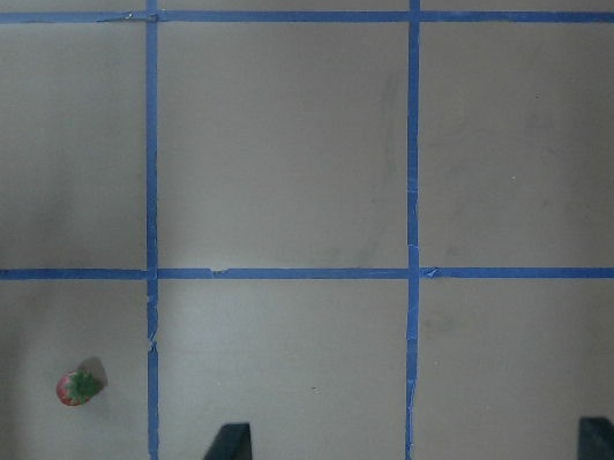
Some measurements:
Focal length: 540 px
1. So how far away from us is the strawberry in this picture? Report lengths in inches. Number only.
18.8
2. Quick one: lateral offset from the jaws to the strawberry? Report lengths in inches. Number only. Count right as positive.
-10.9
